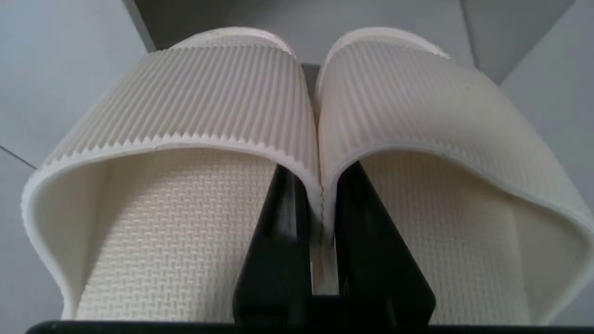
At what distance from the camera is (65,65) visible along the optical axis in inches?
8.87

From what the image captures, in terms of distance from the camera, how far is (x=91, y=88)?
9.64 inches

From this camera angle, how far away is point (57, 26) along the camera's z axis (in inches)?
7.71

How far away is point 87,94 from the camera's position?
0.823 feet

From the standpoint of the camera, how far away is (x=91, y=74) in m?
0.23

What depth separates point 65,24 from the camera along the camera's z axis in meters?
0.19

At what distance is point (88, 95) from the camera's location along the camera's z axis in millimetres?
252

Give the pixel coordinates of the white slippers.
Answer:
[214, 121]

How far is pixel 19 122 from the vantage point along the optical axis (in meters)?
0.30

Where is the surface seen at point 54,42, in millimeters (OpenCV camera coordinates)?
(-166, -84, 208)
